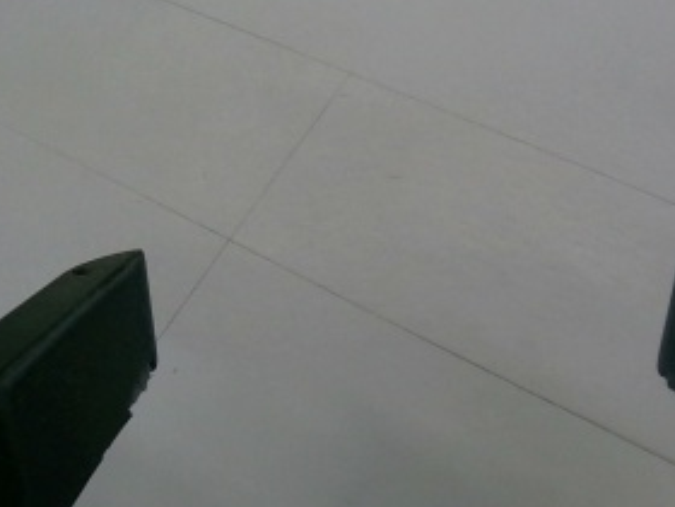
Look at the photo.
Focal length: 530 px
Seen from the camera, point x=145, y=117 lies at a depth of 22cm.
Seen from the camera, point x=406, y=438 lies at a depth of 16cm.
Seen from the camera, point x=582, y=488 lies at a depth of 16cm.
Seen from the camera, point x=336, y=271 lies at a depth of 19cm.
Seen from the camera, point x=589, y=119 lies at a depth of 21cm.
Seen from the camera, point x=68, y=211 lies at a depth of 20cm.
